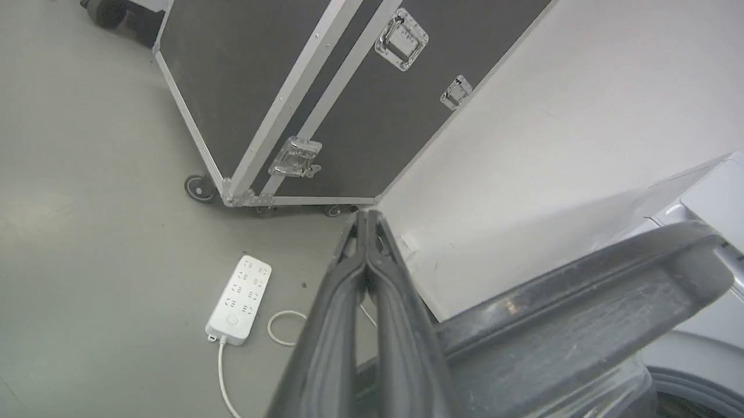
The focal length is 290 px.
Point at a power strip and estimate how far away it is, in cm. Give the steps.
Position in the image: (236, 309)
Edges: (221, 294), (257, 312)
Size in pixels = √((257 - 221)² + (312 - 294)²) = 40 px
Real size ≈ 10.0 cm
Distance = focal length × real size / size in pixels = 290 × 10.0 / 40 = 72.5 cm
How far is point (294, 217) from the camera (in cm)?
116.6
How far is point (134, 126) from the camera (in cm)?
101.8
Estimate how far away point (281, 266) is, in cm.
92.9
